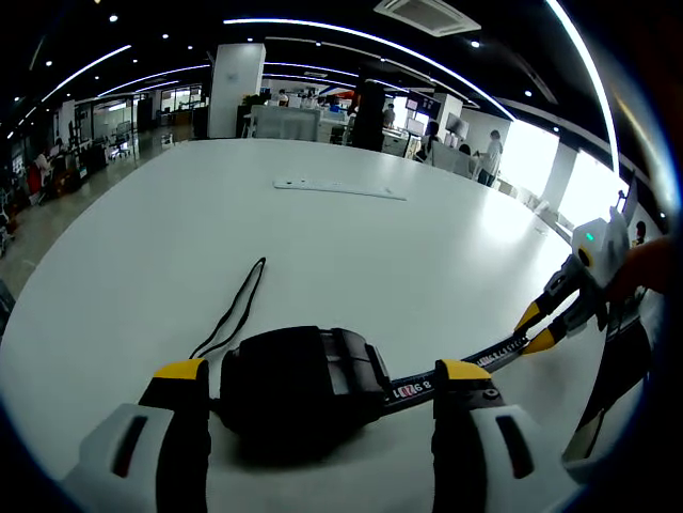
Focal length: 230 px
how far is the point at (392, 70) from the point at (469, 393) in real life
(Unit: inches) about 275.0 in
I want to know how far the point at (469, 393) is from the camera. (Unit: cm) about 7.0 cm
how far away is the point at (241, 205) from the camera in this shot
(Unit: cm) about 33.2 cm
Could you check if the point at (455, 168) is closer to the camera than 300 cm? yep
